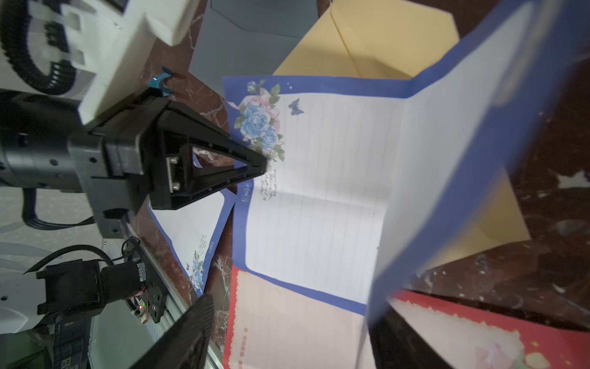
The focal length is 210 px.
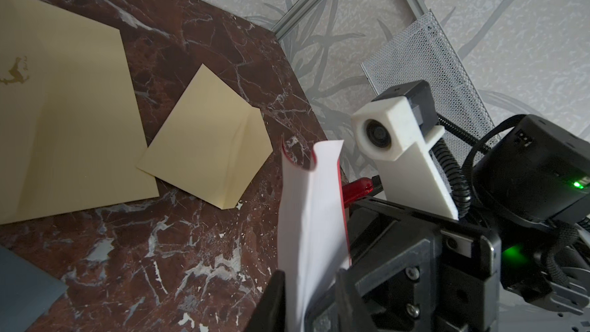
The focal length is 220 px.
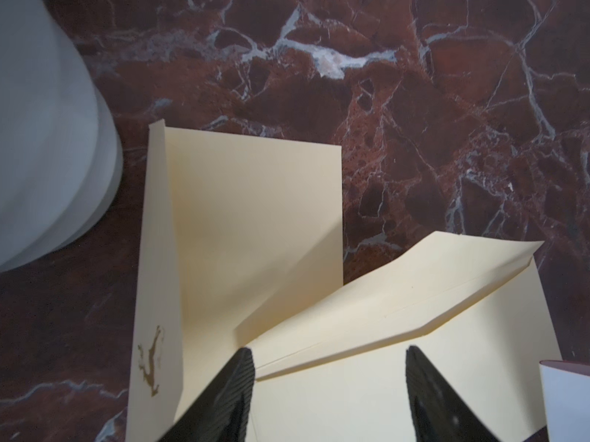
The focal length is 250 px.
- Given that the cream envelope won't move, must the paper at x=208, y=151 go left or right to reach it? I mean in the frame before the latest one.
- Left
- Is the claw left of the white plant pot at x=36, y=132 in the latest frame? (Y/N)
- N
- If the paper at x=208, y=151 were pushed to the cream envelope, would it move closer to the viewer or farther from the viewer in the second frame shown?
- Closer
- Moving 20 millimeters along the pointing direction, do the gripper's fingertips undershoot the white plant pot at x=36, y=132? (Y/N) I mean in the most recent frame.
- N
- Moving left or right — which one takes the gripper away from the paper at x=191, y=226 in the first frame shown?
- Right
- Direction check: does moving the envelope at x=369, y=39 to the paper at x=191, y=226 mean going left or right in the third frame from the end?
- Left
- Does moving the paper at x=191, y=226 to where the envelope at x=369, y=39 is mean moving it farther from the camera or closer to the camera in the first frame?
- Closer
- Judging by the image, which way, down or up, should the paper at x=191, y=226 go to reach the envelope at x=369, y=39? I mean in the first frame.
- Up
